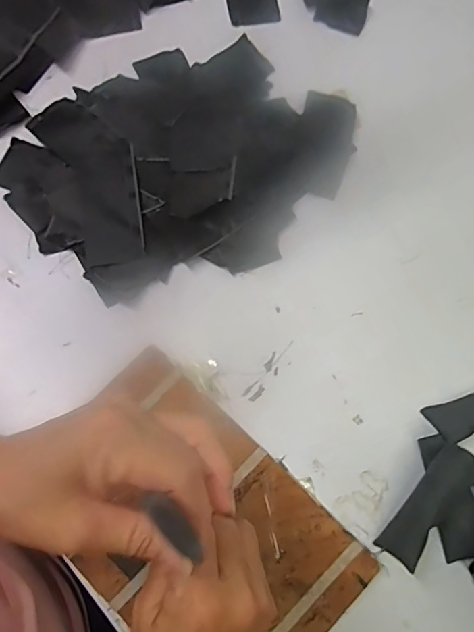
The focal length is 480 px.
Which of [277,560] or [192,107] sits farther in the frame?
[192,107]

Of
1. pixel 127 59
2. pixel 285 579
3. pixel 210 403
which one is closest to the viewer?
pixel 285 579

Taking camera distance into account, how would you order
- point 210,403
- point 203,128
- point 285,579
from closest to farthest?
point 285,579 < point 210,403 < point 203,128

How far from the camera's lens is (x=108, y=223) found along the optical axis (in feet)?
1.515

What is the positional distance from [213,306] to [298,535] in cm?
21.9

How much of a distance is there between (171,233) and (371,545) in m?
0.333

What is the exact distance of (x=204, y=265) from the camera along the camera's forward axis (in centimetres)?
47.4

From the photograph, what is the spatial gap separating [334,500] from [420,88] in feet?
1.480

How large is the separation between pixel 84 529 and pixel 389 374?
0.341 metres

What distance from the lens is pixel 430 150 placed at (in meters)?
0.558

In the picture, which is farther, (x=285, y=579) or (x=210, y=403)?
(x=210, y=403)

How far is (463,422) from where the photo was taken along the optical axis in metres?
0.429

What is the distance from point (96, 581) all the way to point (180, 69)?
1.708 feet

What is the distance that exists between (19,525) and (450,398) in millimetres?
386

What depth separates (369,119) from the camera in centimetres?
55.6

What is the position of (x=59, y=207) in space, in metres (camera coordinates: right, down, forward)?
(-0.173, -0.103, 0.471)

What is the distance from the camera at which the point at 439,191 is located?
0.543 m

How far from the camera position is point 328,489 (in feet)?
1.353

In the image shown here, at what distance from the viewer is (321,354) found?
18.02 inches

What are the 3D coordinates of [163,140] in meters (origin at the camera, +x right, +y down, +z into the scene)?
(-0.071, -0.164, 0.480)

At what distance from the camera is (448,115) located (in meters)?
0.574

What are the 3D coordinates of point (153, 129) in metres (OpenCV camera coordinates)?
(-0.082, -0.176, 0.486)
